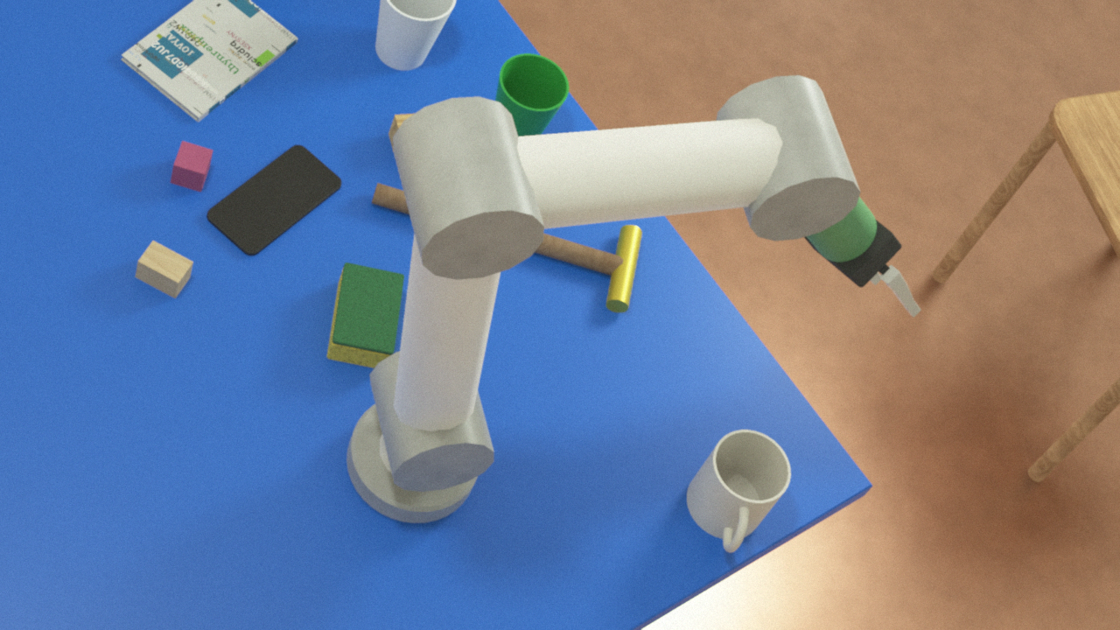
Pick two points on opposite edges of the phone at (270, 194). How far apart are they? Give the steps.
Real span ≈ 7.6 cm
Edges: (254, 174), (293, 224)
Apparent span = √((293 − 254)² + (224 − 174)²) = 63 px
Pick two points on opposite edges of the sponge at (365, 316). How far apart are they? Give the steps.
Real span ≈ 11.3 cm
Edges: (358, 364), (373, 267)
Apparent span = √((373 − 358)² + (364 − 267)²) = 98 px
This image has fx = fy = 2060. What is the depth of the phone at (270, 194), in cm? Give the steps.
Depth = focal length × real span ÷ apparent span = 2060 × 7.6 ÷ 63 = 248.5 cm
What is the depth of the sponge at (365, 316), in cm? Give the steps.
Depth = focal length × real span ÷ apparent span = 2060 × 11.3 ÷ 98 = 237.5 cm
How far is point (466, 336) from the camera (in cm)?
191.3
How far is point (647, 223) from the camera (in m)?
2.483
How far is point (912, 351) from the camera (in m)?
3.366
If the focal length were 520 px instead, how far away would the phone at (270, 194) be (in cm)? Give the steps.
Depth = focal length × real span ÷ apparent span = 520 × 7.6 ÷ 63 = 62.7 cm
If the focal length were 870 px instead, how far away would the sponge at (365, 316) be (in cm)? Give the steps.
Depth = focal length × real span ÷ apparent span = 870 × 11.3 ÷ 98 = 100.3 cm
